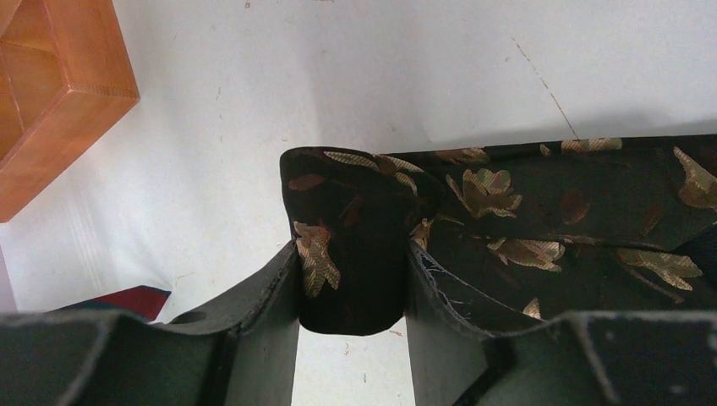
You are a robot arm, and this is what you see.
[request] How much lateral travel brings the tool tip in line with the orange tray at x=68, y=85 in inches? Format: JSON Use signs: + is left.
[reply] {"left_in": 7.8}
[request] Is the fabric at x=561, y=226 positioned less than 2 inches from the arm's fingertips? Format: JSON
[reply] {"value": false}
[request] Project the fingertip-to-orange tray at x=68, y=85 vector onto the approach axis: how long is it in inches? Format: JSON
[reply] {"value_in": 5.5}
